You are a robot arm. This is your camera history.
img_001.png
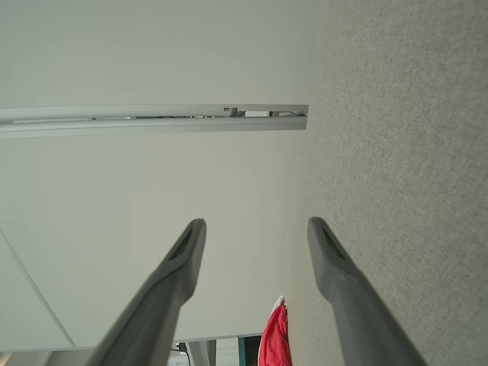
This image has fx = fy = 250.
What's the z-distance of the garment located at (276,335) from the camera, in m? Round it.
0.59 metres, roughly.
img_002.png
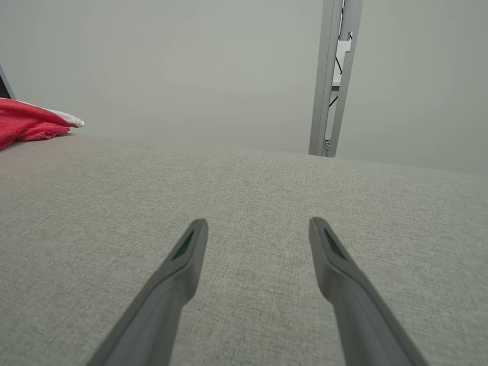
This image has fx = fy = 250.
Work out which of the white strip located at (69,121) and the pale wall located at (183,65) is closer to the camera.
The white strip, it seems.
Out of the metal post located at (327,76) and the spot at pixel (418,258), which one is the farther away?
The metal post located at (327,76) is further.
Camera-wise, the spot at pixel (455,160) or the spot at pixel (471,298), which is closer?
It's the spot at pixel (471,298).
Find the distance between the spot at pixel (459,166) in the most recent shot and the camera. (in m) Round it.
The camera is 0.51 metres from the spot at pixel (459,166) in the most recent shot.
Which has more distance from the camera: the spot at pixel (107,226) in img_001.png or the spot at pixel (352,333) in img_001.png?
That's the spot at pixel (107,226) in img_001.png.
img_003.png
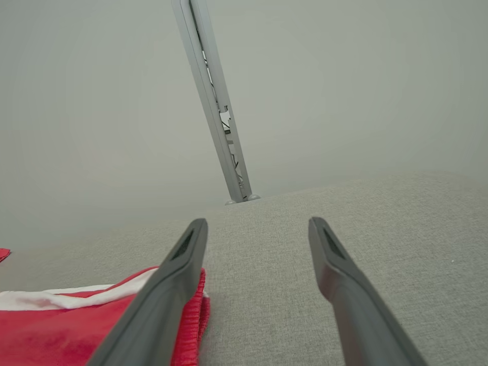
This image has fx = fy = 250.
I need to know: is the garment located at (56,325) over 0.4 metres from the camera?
no
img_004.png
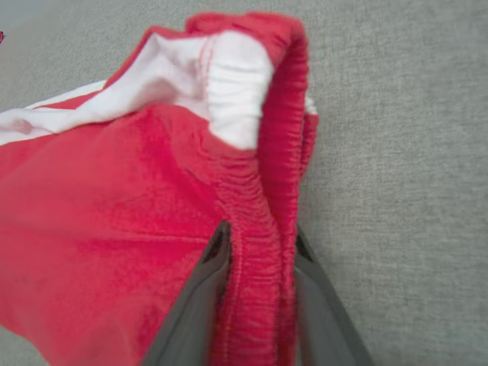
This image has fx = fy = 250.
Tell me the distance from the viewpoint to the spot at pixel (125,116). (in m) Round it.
About 0.12 metres from the camera.
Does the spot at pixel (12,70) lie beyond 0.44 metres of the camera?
no
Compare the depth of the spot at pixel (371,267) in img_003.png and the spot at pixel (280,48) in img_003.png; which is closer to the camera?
Going with the spot at pixel (371,267) in img_003.png.
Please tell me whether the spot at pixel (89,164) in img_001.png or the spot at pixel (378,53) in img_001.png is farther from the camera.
The spot at pixel (89,164) in img_001.png is farther.
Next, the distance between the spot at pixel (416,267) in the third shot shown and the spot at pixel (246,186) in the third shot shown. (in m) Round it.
Around 0.52 metres.
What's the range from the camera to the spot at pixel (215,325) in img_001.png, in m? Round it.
The camera is 1.01 metres from the spot at pixel (215,325) in img_001.png.
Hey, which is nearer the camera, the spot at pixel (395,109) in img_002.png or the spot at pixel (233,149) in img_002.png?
The spot at pixel (233,149) in img_002.png is closer.
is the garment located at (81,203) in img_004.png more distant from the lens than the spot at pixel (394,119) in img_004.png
yes
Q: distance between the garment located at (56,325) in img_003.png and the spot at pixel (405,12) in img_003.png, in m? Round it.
About 0.79 metres.
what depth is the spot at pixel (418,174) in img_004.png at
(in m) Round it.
Depth: 0.08 metres.
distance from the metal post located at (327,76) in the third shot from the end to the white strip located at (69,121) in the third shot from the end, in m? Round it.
0.51 metres or so.
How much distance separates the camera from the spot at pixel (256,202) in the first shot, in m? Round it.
The camera is 0.77 metres from the spot at pixel (256,202) in the first shot.
